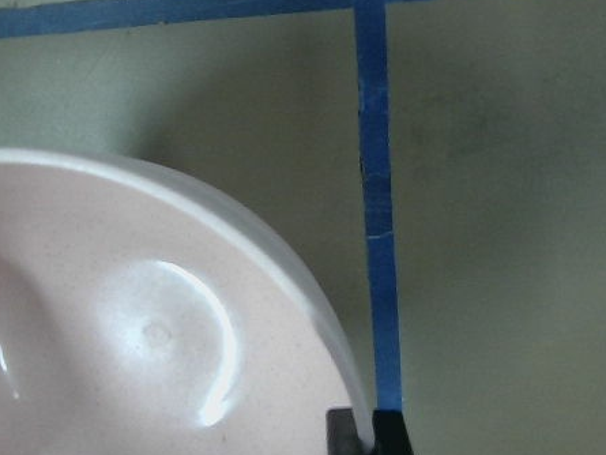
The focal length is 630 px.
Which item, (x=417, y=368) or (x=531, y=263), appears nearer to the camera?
(x=531, y=263)

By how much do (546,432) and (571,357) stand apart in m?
0.034

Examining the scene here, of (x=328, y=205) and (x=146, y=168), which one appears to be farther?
(x=328, y=205)

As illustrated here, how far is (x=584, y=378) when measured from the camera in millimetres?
229

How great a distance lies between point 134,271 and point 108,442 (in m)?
0.056

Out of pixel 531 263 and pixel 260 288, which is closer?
pixel 260 288

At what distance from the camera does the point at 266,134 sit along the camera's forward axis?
0.217m

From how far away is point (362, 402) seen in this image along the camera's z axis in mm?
143

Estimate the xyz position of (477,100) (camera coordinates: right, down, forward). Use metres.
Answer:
(0.056, -0.041, 0.200)

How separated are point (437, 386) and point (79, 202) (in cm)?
14.8

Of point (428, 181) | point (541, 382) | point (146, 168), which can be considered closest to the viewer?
point (146, 168)

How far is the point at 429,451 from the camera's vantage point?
9.99 inches

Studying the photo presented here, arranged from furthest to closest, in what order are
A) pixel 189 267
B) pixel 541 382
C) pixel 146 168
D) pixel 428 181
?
pixel 541 382, pixel 428 181, pixel 189 267, pixel 146 168

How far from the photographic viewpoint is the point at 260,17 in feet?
0.665

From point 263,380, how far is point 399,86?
10.2 cm

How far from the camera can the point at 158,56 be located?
0.701ft

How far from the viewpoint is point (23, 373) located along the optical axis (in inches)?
7.80

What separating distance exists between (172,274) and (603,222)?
14.2 cm

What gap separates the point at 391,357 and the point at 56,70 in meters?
0.160

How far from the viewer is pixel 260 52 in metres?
0.207

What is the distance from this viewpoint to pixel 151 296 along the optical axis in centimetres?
19.7

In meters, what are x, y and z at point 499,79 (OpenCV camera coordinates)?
(0.062, -0.047, 0.197)

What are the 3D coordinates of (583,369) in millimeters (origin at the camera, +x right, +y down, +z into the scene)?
(103, 52, 228)
